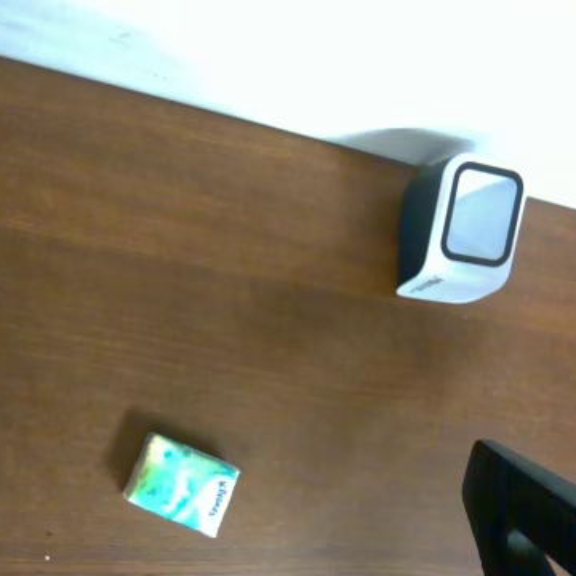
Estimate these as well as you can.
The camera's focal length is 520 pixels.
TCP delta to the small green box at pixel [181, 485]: 2.3 centimeters to the left, 23.0 centimeters down, 21.3 centimeters forward
